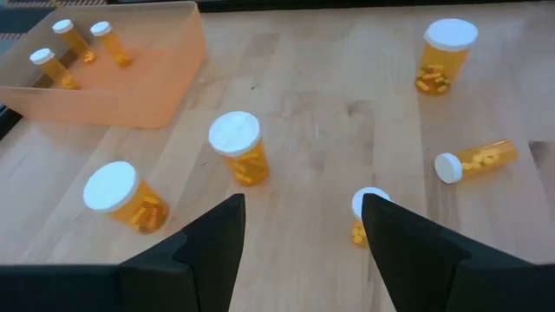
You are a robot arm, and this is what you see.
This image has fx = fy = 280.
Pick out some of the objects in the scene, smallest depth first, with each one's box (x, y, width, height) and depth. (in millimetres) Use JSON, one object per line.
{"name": "orange pill bottle", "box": [83, 161, 86, 73], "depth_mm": 222}
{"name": "orange pill bottle", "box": [209, 111, 61, 75], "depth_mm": 236}
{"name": "orange pill bottle", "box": [434, 140, 85, 44], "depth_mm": 239}
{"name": "orange pill bottle", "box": [415, 18, 63, 77], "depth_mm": 266}
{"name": "orange pill bottle", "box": [29, 48, 52, 42], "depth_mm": 367}
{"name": "orange pill bottle", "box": [90, 21, 42, 47], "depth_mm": 388}
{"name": "orange pill bottle", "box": [52, 19, 43, 44], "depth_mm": 410}
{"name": "orange plastic bin", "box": [0, 2, 206, 126], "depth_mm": 445}

